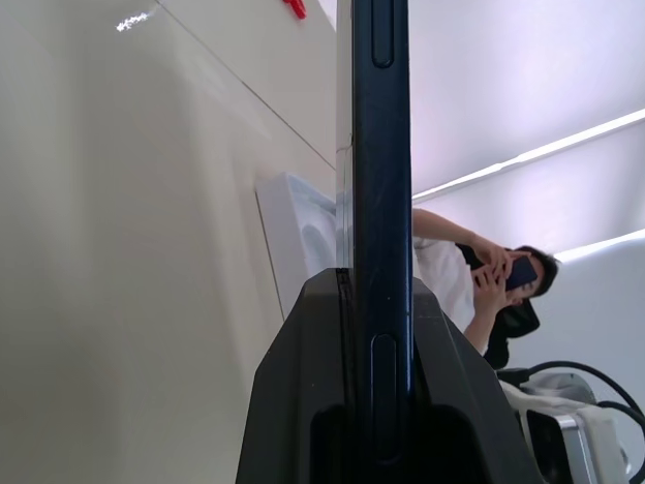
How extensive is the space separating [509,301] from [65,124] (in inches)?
40.78

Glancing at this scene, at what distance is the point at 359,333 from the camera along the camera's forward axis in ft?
0.200

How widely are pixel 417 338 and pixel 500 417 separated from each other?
0.017 metres

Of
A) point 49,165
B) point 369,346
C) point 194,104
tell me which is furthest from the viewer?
point 194,104

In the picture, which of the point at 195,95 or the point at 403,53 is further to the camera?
the point at 195,95

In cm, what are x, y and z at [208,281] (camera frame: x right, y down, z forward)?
(-5.7, 2.0, 20.1)

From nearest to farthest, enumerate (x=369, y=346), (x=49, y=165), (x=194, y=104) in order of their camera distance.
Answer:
(x=369, y=346), (x=49, y=165), (x=194, y=104)

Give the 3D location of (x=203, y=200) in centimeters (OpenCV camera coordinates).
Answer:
(-6.5, -2.3, 22.1)

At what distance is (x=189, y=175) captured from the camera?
219 mm

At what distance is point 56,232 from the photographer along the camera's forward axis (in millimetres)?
136

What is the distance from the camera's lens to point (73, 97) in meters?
0.166

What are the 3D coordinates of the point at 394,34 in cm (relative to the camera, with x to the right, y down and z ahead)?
(1.2, -3.4, 6.7)

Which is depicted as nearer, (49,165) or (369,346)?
(369,346)

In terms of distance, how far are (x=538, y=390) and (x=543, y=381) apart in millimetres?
18

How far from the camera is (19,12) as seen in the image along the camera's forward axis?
0.513ft

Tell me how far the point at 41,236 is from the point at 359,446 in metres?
0.125

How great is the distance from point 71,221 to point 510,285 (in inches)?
39.56

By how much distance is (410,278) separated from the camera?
0.063 m

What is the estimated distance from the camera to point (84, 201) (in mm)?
151

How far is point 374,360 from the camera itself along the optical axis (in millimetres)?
60

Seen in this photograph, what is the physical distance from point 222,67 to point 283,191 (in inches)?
4.56

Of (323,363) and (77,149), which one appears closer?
(323,363)

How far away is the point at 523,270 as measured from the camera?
988 millimetres
